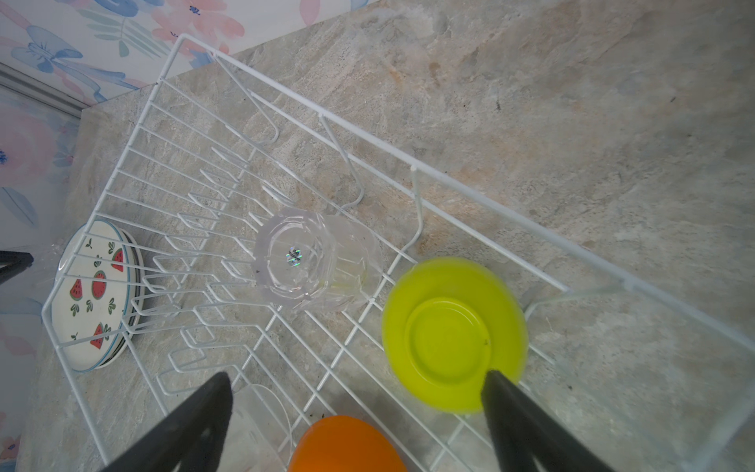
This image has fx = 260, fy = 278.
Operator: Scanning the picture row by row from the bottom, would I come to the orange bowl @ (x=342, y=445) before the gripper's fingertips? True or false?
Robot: true
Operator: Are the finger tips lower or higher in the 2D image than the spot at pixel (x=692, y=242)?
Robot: lower
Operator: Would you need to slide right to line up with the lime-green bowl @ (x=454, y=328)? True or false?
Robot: true
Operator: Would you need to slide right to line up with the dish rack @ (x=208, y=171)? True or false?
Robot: false
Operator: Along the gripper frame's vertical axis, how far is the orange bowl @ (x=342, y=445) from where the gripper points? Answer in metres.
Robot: down 0.146 m
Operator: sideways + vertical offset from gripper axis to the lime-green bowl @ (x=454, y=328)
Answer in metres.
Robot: right 0.063 m, then down 0.036 m
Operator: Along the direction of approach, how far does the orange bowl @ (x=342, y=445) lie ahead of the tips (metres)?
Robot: 0.057 m
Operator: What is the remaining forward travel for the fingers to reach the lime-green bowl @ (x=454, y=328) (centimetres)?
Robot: 6.2 cm
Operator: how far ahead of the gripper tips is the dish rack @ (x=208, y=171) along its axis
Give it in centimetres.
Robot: 32.9 cm
